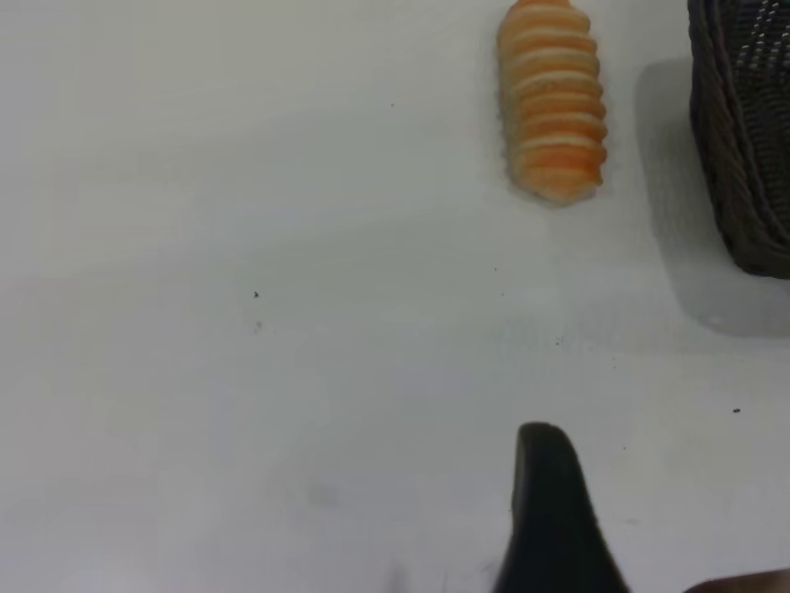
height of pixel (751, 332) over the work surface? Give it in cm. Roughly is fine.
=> 0 cm.
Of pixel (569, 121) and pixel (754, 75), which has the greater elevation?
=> Pixel (569, 121).
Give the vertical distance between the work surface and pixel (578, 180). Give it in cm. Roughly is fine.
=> 3 cm.
